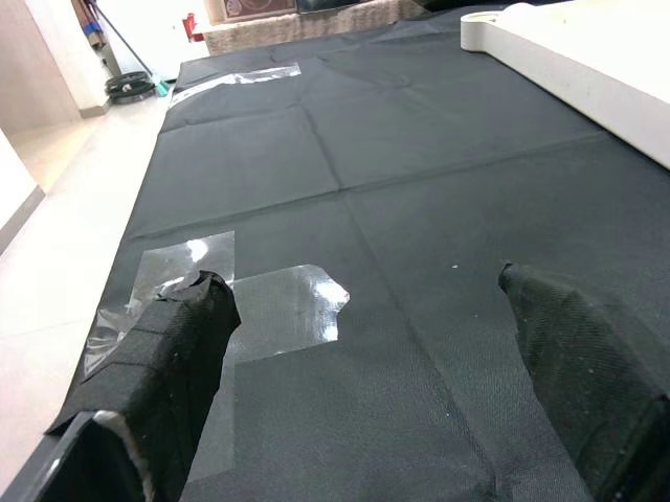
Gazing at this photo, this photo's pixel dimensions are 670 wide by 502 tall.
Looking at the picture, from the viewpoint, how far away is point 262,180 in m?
0.338

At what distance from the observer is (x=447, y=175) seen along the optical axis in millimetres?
310

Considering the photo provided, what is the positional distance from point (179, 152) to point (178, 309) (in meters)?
0.366

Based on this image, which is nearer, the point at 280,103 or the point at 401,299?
the point at 401,299

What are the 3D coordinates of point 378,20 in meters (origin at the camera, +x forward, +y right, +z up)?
(1.152, 0.110, 0.627)

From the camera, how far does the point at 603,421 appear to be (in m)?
0.070

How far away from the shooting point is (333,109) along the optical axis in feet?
1.461

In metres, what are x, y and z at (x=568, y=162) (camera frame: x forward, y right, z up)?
(0.302, 0.162, 0.065)

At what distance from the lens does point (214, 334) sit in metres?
0.088

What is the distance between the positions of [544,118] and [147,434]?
15.32 inches

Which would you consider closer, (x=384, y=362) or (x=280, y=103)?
(x=384, y=362)

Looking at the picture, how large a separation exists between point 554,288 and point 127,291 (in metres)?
0.234

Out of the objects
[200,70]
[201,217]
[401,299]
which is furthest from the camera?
[200,70]

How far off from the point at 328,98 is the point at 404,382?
0.374m

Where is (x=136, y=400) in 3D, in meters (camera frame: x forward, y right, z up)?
(0.061, -0.028, -0.020)

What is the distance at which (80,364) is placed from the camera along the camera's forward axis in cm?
20.7

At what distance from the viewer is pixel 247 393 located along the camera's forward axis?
7.19 inches

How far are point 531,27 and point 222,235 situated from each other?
1.318 feet

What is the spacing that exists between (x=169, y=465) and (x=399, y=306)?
0.506 ft

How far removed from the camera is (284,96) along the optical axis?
502 millimetres

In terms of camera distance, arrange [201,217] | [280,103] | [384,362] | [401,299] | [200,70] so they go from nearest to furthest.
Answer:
[384,362] < [401,299] < [201,217] < [280,103] < [200,70]

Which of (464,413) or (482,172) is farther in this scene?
(482,172)

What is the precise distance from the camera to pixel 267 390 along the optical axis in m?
0.183
